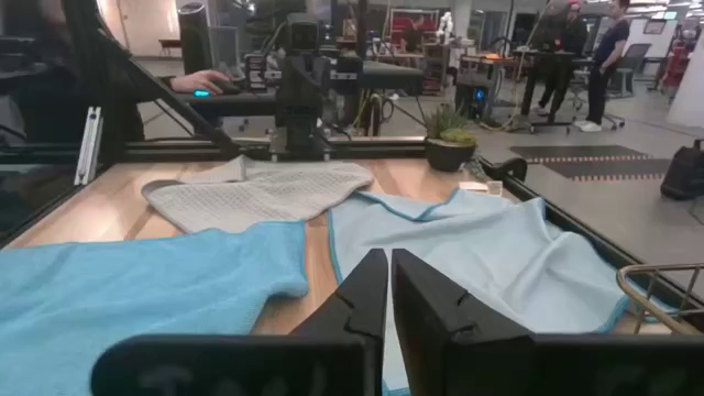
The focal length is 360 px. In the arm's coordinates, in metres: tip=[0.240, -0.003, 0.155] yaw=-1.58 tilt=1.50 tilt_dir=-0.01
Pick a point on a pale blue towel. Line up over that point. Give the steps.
Pale blue towel: at (529, 267)
Where the gripper would land: below the image
Offset right in the image ≈ 0.207 m
Offset up in the image ≈ 0.254 m
Image right, in the arm's axes = (cos(yaw), sin(yaw)) = (cos(-1.58), sin(-1.58)) = (-0.009, -1.000)
Image up, in the arm's axes = (-sin(yaw), cos(yaw)) = (1.000, -0.009)
Move = offset right · image right + offset up · image up = 0.207 · (-0.009, -1.000) + 0.254 · (1.000, -0.009) = (0.252, -0.209) m
New position = tip + move = (0.240, -0.003) + (0.252, -0.209) = (0.492, -0.212) m
Distance to move = √(0.252² + (-0.209)²) = 0.327 m
Lined up before moving (within 0.02 m)? 0.327 ≥ 0.02, so no
